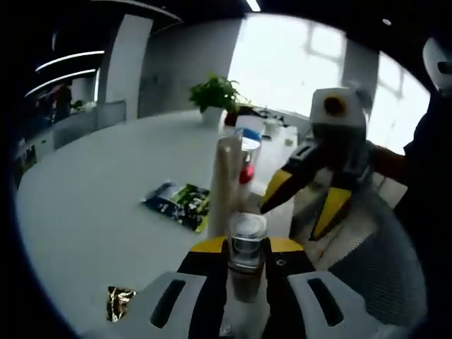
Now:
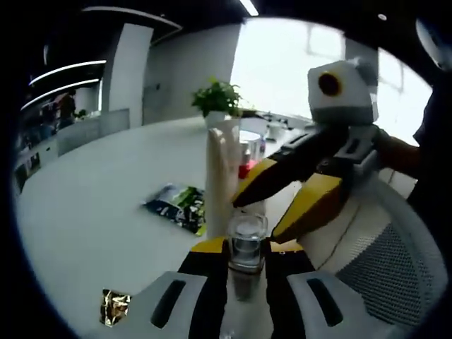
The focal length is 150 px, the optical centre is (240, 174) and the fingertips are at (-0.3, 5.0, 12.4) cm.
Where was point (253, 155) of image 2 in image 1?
[252, 160]
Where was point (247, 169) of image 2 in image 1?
[248, 175]
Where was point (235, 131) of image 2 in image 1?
[239, 141]
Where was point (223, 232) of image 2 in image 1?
[223, 231]
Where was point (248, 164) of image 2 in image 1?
[248, 170]
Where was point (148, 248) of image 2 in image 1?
[150, 245]
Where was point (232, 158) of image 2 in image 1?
[235, 166]
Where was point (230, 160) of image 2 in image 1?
[233, 168]
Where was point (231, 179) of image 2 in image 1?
[233, 184]
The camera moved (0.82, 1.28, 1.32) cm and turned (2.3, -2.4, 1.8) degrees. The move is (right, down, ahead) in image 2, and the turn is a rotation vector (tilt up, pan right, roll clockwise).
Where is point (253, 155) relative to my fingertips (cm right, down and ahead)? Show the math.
Same point in image 1: (252, 160)
Lens distortion: small
Corrected for the turn = (252, 160) rotated by (-2.3, 2.4, -1.8) degrees = (258, 166)
Disparity in y = 166 - 155 = 11 px
Pixels from centre = 166 - 174 = -8 px
Depth = (focal length * move down - pixels from centre * move ahead) / disparity = (150 * 1.28 - (-8) * 1.32) / 11 = (192 - (-10.56)) / 11 = 202.56 / 11 = 18.4 cm
Right of the camera = (x - centre x) * depth / focal length = (253 - 240) * 18.4 / 150 = 1.6 cm
Down from the camera = (y - centre y) * depth / focal length = (155 - 174) * 18.4 / 150 = -2.3 cm
From the fingertips = (right, down, depth) - fingertips = (1.6, -2.3, 18.4) - (-0.3, 5.0, 12.4) = (1.9, -7.3, 6.0) cm
Is that point where the fingertips would close? no
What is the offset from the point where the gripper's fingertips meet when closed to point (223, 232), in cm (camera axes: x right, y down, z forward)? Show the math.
Same point in image 1: (223, 231)
Lens distortion: small
Corrected for the turn = (223, 231) rotated by (-2.3, 2.4, -1.8) degrees = (231, 238)
Disparity in x = 231 - 223 = 8 px, too small to triangulate
Depth by eye ~ 15.6 cm
Right of the camera ~ -1.9 cm
Down from the camera ~ 6.4 cm
From the fingertips = (right, down, depth) - fingertips = (-1.9, 6.4, 15.6) - (-0.3, 5.0, 12.4) = (-1.6, 1.4, 3.2) cm
Is that point where the fingertips would close? no
